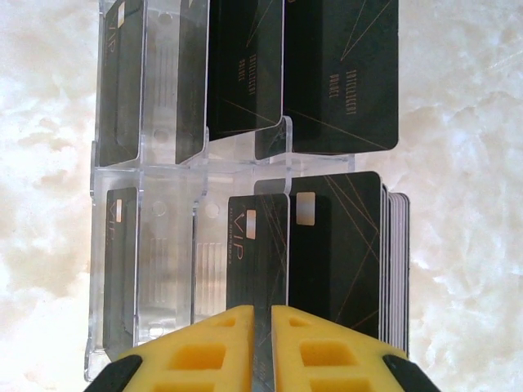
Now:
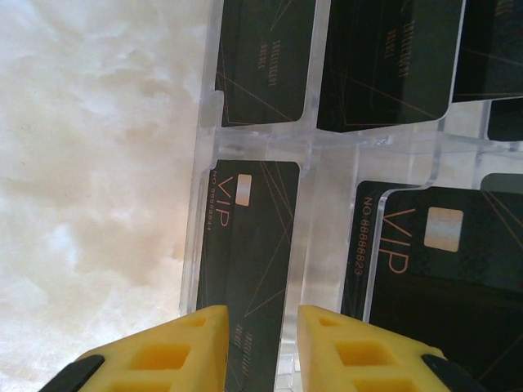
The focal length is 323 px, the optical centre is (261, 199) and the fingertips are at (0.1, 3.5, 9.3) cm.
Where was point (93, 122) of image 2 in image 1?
[14, 174]
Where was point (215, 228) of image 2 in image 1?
[109, 242]
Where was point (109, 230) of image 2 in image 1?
[33, 255]
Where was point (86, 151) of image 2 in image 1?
[10, 197]
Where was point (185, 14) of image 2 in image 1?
[80, 87]
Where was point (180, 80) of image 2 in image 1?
[81, 136]
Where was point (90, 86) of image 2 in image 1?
[10, 148]
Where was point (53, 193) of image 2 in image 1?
out of view
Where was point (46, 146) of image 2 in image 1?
out of view
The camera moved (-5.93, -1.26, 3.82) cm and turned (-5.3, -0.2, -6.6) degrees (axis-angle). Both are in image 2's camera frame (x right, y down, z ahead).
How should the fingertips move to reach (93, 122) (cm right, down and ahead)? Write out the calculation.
Same point in image 1: (14, 174)
Lens distortion: small
Corrected for the turn = (14, 174) rotated by (5.3, 0.2, 6.6) degrees = (18, 115)
Disparity in x = 18 − 93 = -75 px
Pixels from centre = 18 − 261 = -243 px
Depth = (focal length × move right − pixels from centre × move ahead) / disparity = (323 × (-5.93) − (-243) × 3.82) / (-75) = (-1915.39 − (-928.26)) / (-75) = -987.13 / (-75) = 13.2 cm
Right of the camera = (x − centre x) × depth / focal length = (93 − 261) × 13.2 / 323 = -6.9 cm
Down from the camera = (y − centre y) × depth / focal length = (122 − 199) × 13.2 / 323 = -3.1 cm
From the fingertips = (right, down, depth) − fingertips = (-6.9, -3.1, 13.2) − (0.1, 3.5, 9.3) = (-7.0, -6.6, 3.9) cm
Would closing now pinch that exact spot? no
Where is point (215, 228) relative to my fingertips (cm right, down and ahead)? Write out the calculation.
Same point in image 1: (109, 242)
Lens distortion: small
Corrected for the turn = (109, 242) rotated by (5.3, 0.2, 6.6) degrees = (109, 194)
Disparity in x = 109 − 215 = -106 px
Pixels from centre = 109 − 261 = -152 px
Depth = (focal length × move right − pixels from centre × move ahead) / disparity = (323 × (-5.93) − (-152) × 3.82) / (-106) = (-1915.39 − (-580.64)) / (-106) = -1334.75 / (-106) = 12.6 cm
Right of the camera = (x − centre x) × depth / focal length = (215 − 261) × 12.6 / 323 = -1.8 cm
Down from the camera = (y − centre y) × depth / focal length = (228 − 199) × 12.6 / 323 = 1.1 cm
From the fingertips = (right, down, depth) − fingertips = (-1.8, 1.1, 12.6) − (0.1, 3.5, 9.3) = (-1.9, -2.4, 3.3) cm
Would closing now pinch that exact spot? no
